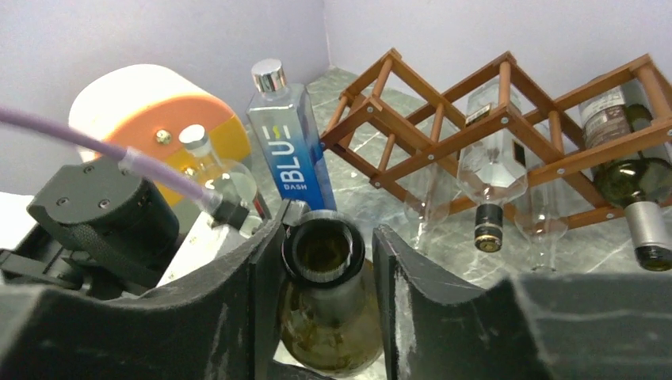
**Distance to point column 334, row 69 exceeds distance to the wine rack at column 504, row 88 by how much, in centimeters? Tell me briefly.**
53 centimeters farther.

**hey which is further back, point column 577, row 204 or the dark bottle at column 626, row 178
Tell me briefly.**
Point column 577, row 204 is more distant.

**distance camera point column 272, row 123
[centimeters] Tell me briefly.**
Depth: 38 centimeters.

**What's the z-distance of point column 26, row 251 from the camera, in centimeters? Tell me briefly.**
About 25 centimeters.

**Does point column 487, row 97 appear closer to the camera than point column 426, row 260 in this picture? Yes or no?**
no

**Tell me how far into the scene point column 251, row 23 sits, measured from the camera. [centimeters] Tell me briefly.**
Close to 76 centimeters.

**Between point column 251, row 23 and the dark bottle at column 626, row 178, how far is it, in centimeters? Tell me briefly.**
roughly 73 centimeters

